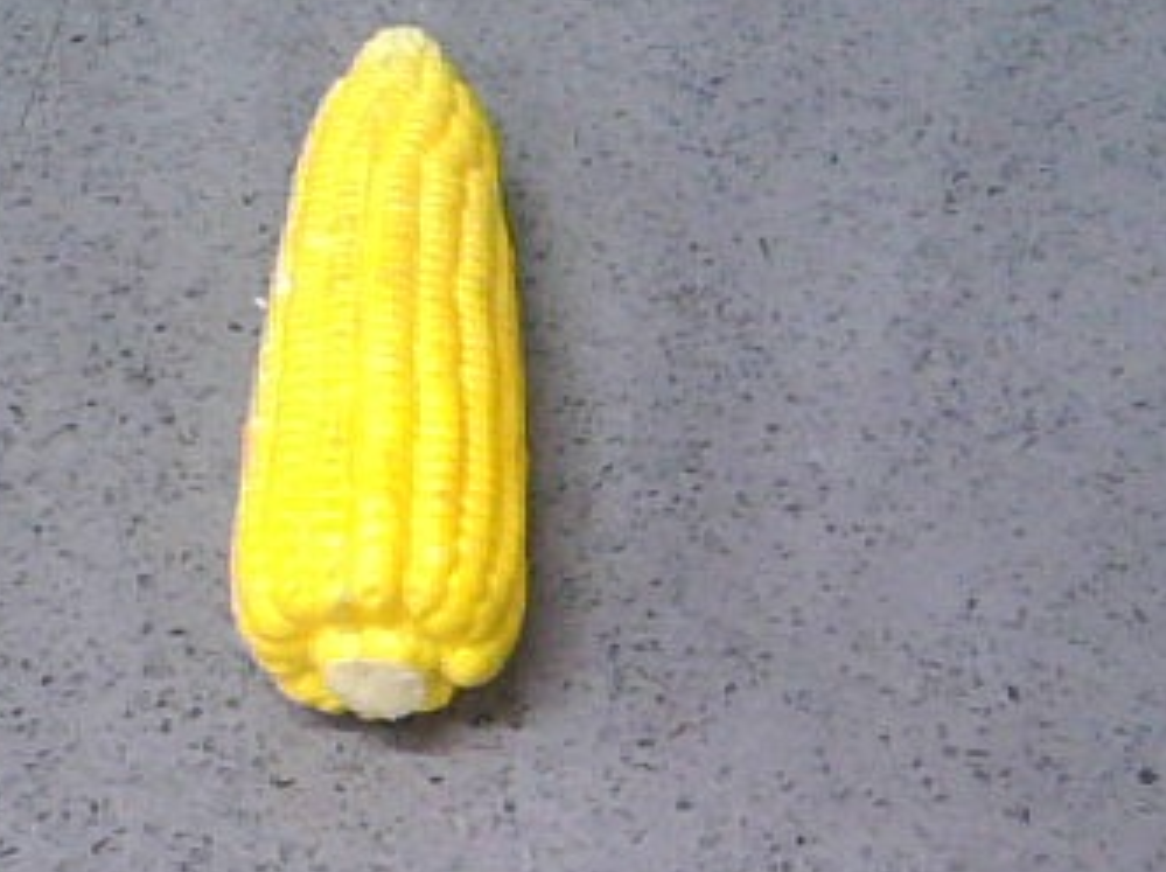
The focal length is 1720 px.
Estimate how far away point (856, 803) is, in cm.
30.2
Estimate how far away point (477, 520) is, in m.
0.287
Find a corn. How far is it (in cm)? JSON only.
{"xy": [379, 516], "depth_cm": 28.0}
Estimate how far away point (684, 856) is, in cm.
29.4
